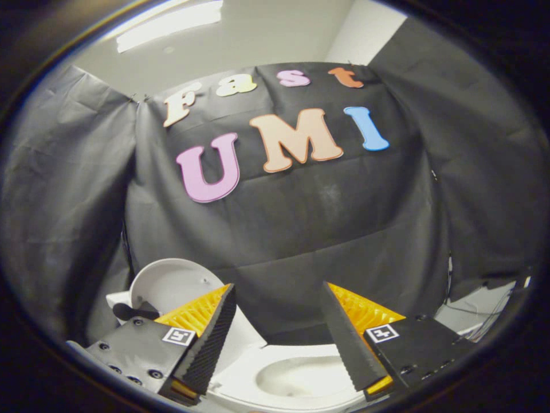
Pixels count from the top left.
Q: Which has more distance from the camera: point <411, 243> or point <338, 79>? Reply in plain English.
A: I'd go with point <338, 79>.
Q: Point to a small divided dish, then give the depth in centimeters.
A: No small divided dish in view, so I can't say.
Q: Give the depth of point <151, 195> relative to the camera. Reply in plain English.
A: It's roughly 76.9 cm from the lens.
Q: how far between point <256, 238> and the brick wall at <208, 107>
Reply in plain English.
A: I don't see any brick wall in this image.
